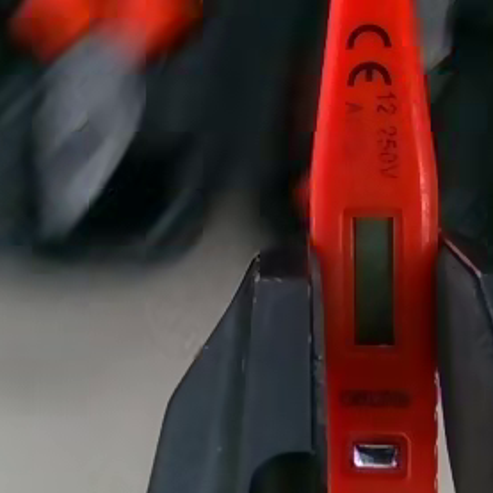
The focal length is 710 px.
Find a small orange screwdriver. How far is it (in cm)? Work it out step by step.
Location: (372, 237)
Opposite edges: (312, 195), (436, 195)
Apparent size = 436 − 312 = 124 px
True size ≈ 1.6 cm
Depth = focal length × true size / apparent size = 710 × 1.6 / 124 = 9.2 cm
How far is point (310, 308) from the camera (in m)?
0.077
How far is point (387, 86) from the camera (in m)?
0.091
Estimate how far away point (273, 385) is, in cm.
6.4
